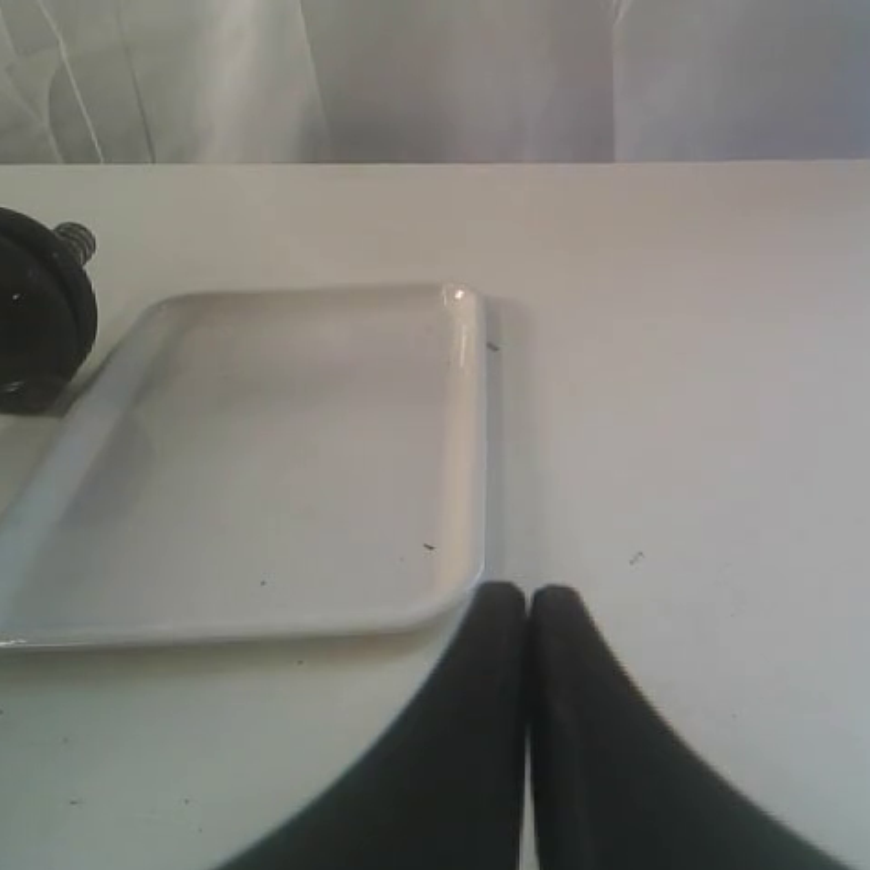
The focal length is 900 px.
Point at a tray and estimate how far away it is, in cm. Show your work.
Pixel: (250, 478)
Endpoints: (35, 476), (488, 456)
Size in pixels = sqrt((488 - 35)^2 + (476 - 456)^2) = 453 px
Actual size ≈ 20.9 cm
Distance = focal length * actual size / size in pixels = 900 * 20.9 / 453 = 41.5 cm
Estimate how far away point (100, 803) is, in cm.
28.8
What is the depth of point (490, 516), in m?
0.395
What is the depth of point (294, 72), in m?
0.794
